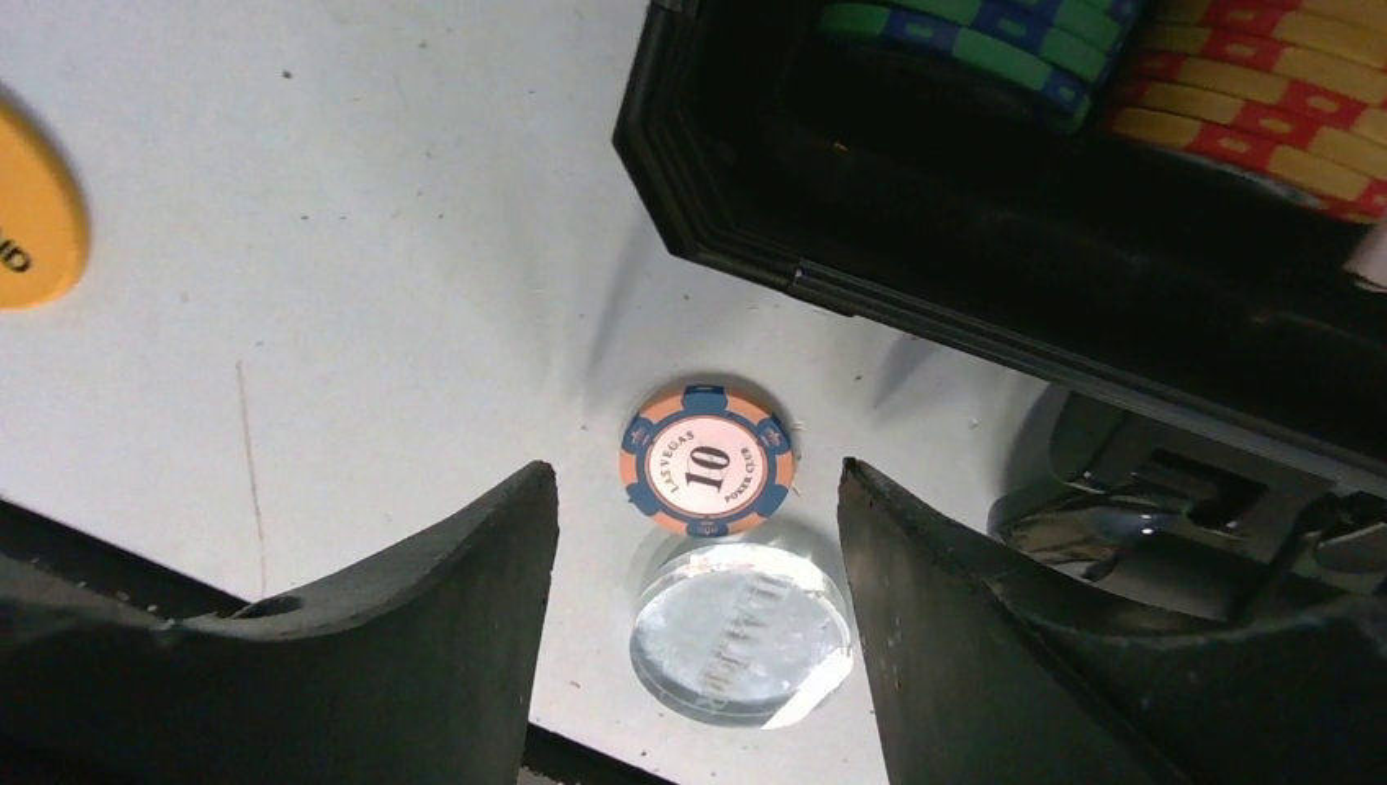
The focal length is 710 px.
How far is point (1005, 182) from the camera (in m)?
0.099
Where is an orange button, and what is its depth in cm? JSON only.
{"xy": [41, 203], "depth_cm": 14.1}
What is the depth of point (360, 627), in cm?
6.5
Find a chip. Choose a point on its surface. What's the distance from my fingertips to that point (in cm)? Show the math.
Where the fingertips would meet: at (697, 476), depth ≈ 14.9 cm
Chip: at (705, 442), depth ≈ 16.1 cm
Ahead = object depth - fingertip depth = 16.1 - 14.9 = 1.2 cm
Right of the fingertips ≈ 0.2 cm
Down from the fingertips ≈ -0.6 cm
Distance = sqrt(ahead^2 + right^2 + down^2) = sqrt(1.2^2 + 0.2^2 + (-0.6)^2) = 1.4 cm
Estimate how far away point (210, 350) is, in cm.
15.8
